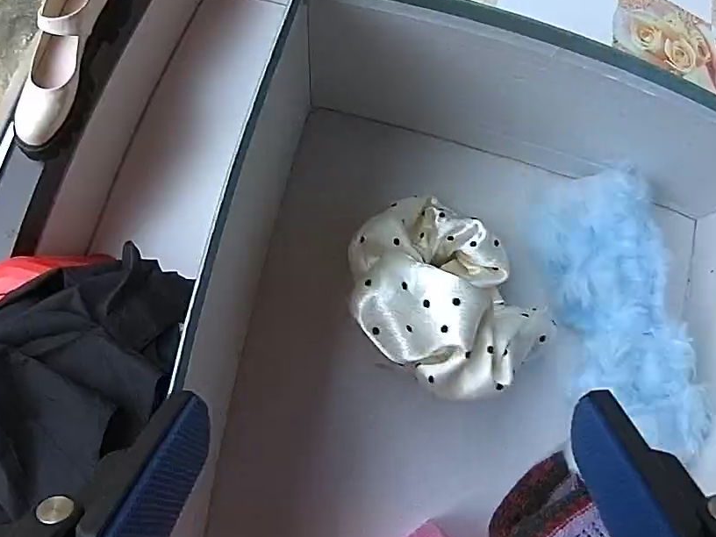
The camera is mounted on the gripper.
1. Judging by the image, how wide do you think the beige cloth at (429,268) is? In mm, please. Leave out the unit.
77
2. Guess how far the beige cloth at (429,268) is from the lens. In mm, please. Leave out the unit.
169
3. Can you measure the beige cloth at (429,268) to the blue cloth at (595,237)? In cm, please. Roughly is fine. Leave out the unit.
7
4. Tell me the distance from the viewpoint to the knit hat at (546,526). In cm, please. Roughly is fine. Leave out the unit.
18
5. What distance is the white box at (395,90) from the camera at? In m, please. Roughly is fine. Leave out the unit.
0.20
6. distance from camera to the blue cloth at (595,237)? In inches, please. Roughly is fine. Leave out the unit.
8
